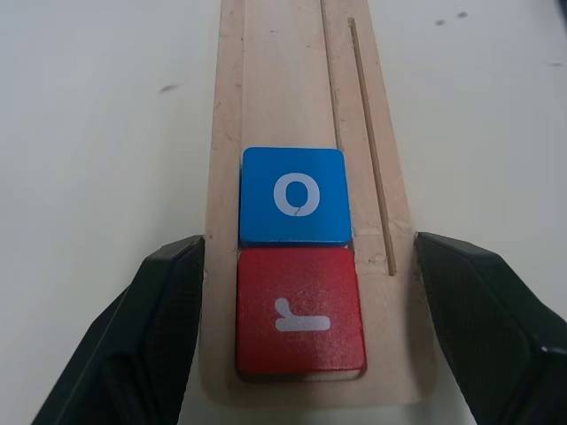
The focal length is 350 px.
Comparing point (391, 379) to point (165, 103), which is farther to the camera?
point (165, 103)

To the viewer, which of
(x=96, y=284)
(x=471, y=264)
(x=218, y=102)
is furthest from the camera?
(x=218, y=102)

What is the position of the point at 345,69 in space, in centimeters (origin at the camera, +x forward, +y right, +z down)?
(13.3, 2.4, -5.5)

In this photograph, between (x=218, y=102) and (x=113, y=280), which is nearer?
(x=113, y=280)

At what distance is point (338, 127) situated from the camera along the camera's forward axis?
0.394 feet

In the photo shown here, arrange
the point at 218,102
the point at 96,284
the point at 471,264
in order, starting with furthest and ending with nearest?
the point at 218,102 → the point at 96,284 → the point at 471,264

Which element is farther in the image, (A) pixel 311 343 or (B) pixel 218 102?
(B) pixel 218 102

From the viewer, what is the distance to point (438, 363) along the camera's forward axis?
3.61 inches

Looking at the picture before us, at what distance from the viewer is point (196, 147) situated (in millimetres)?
120

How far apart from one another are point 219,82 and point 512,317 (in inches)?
4.46

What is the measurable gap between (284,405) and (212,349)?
0.072ft

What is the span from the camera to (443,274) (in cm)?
8.8

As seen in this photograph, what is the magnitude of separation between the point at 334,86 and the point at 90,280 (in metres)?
0.10

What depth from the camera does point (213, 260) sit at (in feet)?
0.32

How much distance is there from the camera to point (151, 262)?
0.271 ft

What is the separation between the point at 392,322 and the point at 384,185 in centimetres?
4.2

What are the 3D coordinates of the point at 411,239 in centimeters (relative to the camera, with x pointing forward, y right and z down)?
(10.4, 3.8, 0.8)

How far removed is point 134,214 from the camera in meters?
0.11

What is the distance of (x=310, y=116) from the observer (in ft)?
0.41

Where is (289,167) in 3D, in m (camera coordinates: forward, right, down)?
(0.105, 0.002, -0.014)

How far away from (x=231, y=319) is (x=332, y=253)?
1.24 inches

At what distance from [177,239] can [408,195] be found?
0.247ft

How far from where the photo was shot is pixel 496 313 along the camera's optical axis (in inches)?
2.58
